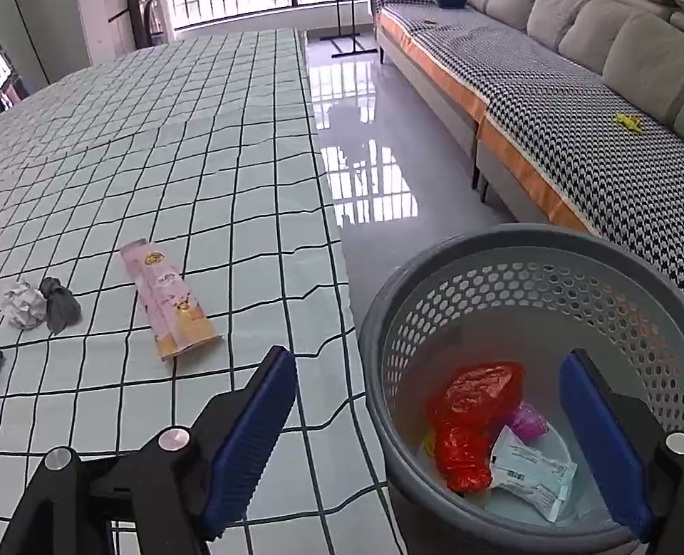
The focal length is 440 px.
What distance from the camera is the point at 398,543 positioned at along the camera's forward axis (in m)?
0.161

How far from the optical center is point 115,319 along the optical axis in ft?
0.955

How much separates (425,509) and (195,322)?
172mm

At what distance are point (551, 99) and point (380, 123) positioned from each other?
3.612ft

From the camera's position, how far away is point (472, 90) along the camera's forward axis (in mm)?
1243

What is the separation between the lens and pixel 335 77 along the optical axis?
8.584 ft

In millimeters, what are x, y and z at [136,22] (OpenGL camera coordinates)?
(-1580, 1735, -2496)

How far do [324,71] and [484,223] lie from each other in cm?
186.6

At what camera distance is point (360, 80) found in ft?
8.379

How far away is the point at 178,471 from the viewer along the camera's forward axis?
73mm

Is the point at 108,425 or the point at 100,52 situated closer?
the point at 108,425

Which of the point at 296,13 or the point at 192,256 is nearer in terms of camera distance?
the point at 192,256

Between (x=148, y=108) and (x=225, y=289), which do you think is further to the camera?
(x=148, y=108)

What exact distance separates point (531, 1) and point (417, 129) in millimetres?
897

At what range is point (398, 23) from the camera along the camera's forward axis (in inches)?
76.40

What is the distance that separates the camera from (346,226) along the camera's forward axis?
1.539m

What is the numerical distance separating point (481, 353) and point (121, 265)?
1.142 ft

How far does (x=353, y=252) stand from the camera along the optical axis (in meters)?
1.441

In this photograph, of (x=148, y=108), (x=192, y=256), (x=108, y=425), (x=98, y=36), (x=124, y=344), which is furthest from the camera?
(x=98, y=36)

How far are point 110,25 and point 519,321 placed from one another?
2.795 m

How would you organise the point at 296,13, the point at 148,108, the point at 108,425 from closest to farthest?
the point at 108,425, the point at 148,108, the point at 296,13

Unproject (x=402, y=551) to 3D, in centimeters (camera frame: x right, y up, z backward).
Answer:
(2.0, -11.9, -16.0)

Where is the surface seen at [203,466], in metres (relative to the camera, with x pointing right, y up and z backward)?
(-0.028, -0.036, -0.077)
